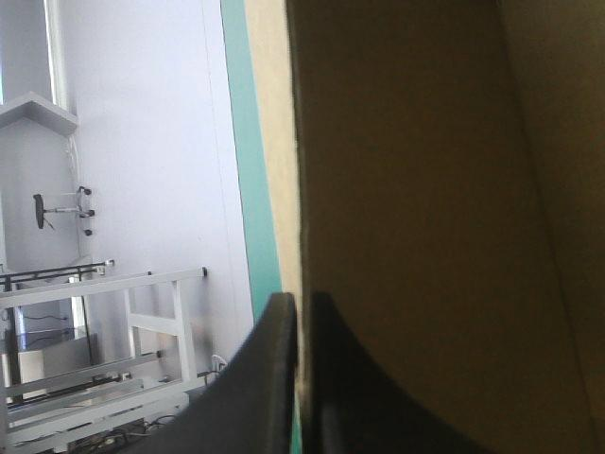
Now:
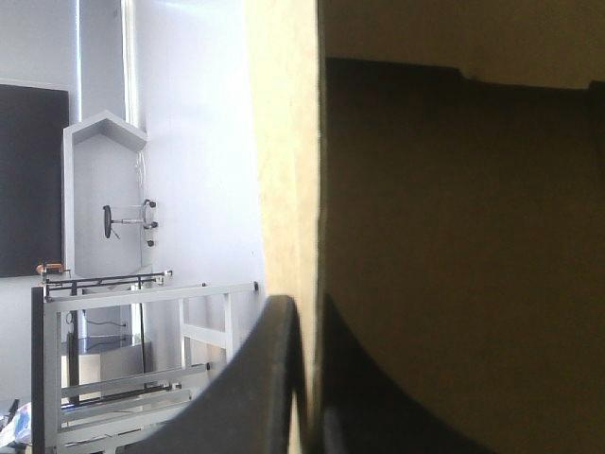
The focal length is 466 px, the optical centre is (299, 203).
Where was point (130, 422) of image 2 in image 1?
[81, 416]
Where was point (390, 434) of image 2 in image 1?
on the gripper
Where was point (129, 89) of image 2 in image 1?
[55, 69]
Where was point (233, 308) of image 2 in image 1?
[183, 294]
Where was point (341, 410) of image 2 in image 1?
on the gripper
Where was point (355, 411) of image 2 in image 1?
on the gripper
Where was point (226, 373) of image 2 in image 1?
on the gripper
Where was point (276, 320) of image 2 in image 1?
on the gripper
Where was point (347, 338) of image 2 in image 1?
on the gripper
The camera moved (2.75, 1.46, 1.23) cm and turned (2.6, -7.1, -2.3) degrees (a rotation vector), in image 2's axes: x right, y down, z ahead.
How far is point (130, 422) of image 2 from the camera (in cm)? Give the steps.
In image 1: (81, 416)
Lens distortion: small
Corrected for the turn = (81, 416) rotated by (-2.6, 7.1, 2.3) degrees = (136, 423)
Disparity in x = 136 - 130 = 6 px, too small to triangulate
Depth: about 249.8 cm
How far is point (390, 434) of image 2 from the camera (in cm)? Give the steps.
In image 1: it moves with the camera, so can't triangulate
Depth: about 6.2 cm
